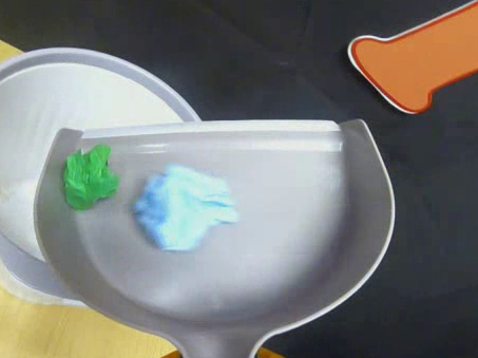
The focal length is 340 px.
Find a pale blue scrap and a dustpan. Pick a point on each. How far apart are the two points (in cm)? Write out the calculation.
Pale blue scrap: at (183, 207), depth ≈ 16.4 cm
Dustpan: at (275, 247), depth ≈ 16.4 cm
Difference in the image plane ≈ 5.1 cm
Depth difference = 16.4 − 16.4 = 0.0 cm
Total distance = √(difference in the image plane² + depth difference²) = √(5.1² + 0.0²) = 5.1 cm
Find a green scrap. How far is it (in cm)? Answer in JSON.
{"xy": [89, 176], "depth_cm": 16.5}
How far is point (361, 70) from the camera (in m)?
0.329
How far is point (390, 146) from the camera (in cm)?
40.1
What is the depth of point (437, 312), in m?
0.549
